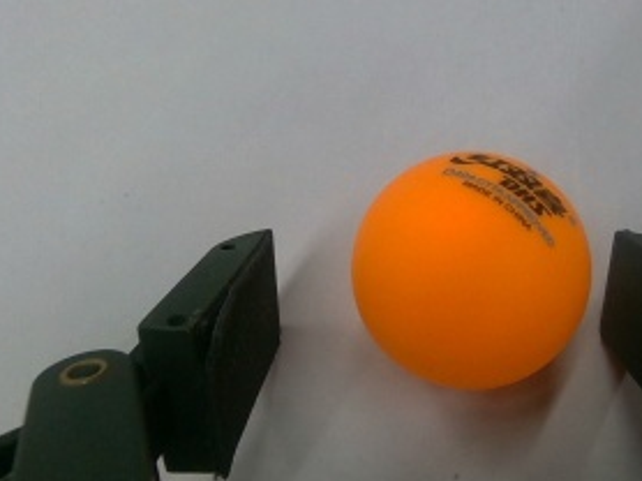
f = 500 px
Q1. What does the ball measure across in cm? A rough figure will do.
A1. Probably around 4 cm.

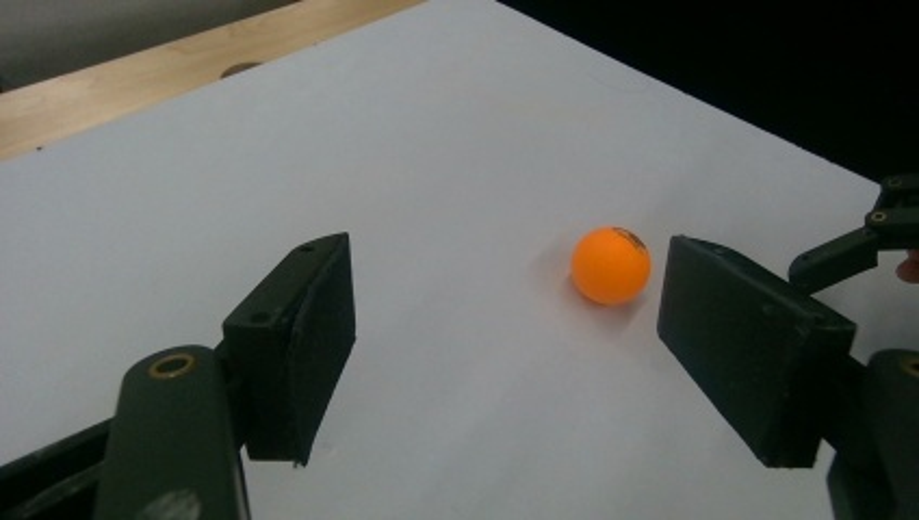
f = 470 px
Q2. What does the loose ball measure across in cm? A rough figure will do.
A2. Probably around 4 cm.

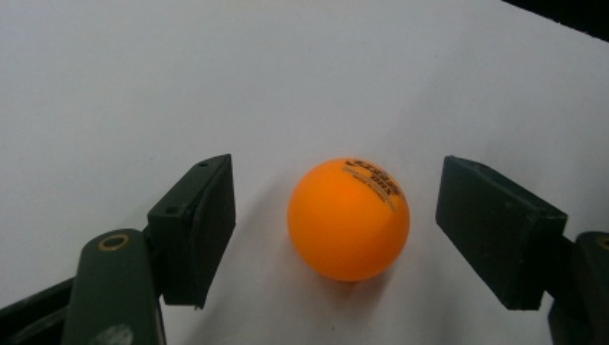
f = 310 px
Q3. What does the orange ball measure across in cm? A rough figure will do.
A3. Probably around 4 cm.

